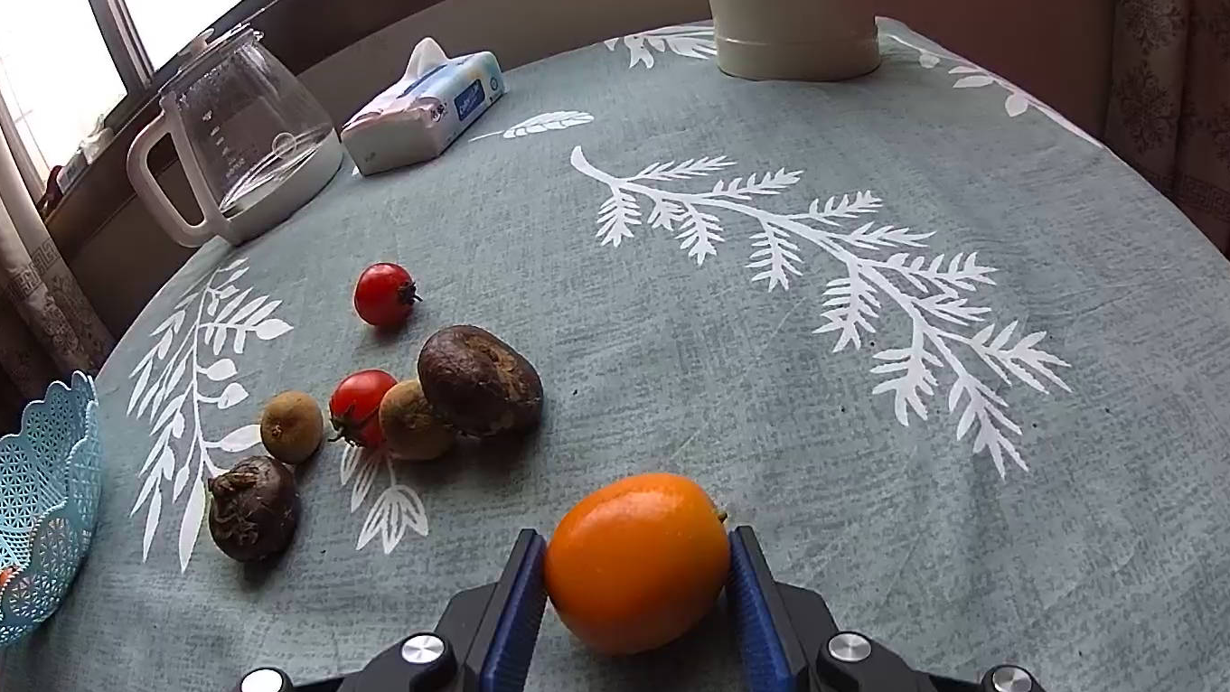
Query: The red cherry tomato @ (357, 397) won't move. To reach it, does the large round orange @ (638, 561) go up or down in the image?
Result: up
Query: Along the camera's axes, how far is it from the red cherry tomato @ (357, 397) to the dark brown wrinkled fruit @ (477, 381) in each of left/right, up/down and forward/back?
Result: 0.051 meters to the right, 0.004 meters up, 0.022 meters back
Query: The large round orange @ (638, 561) is fixed in place; which horizontal direction should the red cherry tomato @ (357, 397) be shifted to reach it?
Result: right
Query: With an aperture of 0.02 meters, is the gripper too narrow for the dark brown wrinkled fruit @ (477, 381)?
Result: yes
